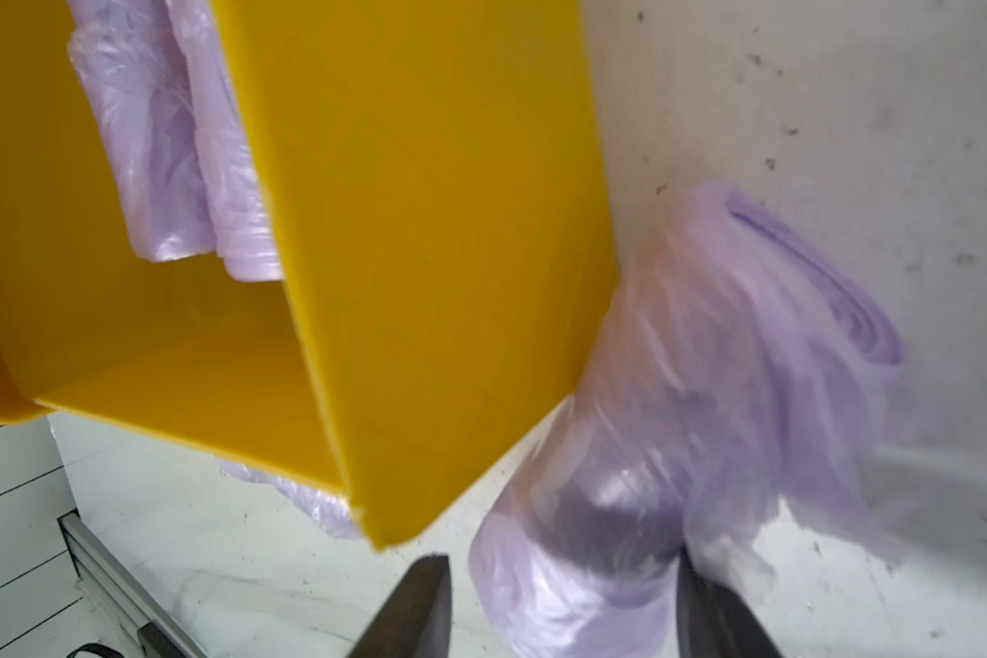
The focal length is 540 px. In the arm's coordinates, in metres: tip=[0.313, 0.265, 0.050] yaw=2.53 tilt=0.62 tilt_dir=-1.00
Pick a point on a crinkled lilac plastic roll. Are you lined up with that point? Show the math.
Crinkled lilac plastic roll: at (572, 569)
Spot straight below the gripper: (569, 582)
Gap right in the image: about 0.000 m
Gap up in the image: about 0.003 m
Image right, in the arm's axes = (cos(yaw), sin(yaw)) = (cos(2.53), sin(2.53)) = (-0.819, 0.574)
Image up, in the arm's axes = (-sin(yaw), cos(yaw)) = (-0.574, -0.819)
Move = gap right * image right + gap up * image up = 0.000 * (-0.819, 0.574) + 0.003 * (-0.574, -0.819) = (-0.002, -0.002) m
Target = tip + move = (0.313, 0.265) + (-0.002, -0.002) = (0.311, 0.263) m
Length of the move = sqrt((-0.002)^2 + (-0.002)^2) = 0.003 m
Lined up (within 0.02 m)? 0.003 < 0.02, so yes
